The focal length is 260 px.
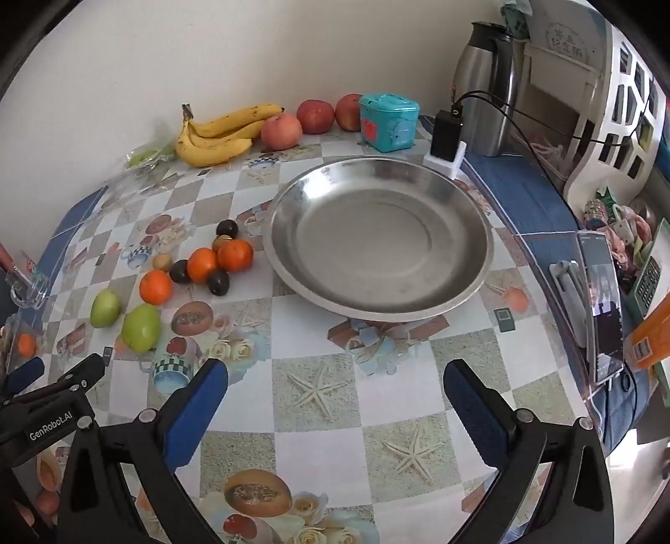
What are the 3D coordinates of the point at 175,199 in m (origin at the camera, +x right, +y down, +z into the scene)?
(-0.263, -0.147, 0.349)

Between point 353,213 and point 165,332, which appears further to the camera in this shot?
point 353,213

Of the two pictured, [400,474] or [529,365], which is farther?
[529,365]

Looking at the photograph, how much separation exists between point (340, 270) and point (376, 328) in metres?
0.07

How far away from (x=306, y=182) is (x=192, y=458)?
314 millimetres

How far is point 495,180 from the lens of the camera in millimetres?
329

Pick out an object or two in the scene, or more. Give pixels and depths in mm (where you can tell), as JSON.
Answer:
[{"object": "steel kettle", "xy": [488, 84]}, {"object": "phone", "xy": [601, 293]}, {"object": "charger", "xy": [448, 142], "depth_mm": 282}, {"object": "empty steel plate", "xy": [379, 239], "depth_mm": 270}, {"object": "teal box", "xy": [390, 121], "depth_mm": 322}]

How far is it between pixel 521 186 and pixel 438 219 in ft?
0.71

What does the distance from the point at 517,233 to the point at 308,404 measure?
313mm

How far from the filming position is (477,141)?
0.36 metres

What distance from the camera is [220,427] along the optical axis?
0.566ft

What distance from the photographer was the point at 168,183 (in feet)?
1.26

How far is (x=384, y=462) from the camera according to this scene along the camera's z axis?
153 mm

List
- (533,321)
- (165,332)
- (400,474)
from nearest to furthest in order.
(400,474)
(533,321)
(165,332)

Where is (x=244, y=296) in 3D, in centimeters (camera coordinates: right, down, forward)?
(-8.8, 0.9, 24.1)

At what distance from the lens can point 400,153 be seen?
373 mm

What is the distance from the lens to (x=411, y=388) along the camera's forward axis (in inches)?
7.22

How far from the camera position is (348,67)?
38.2 centimetres
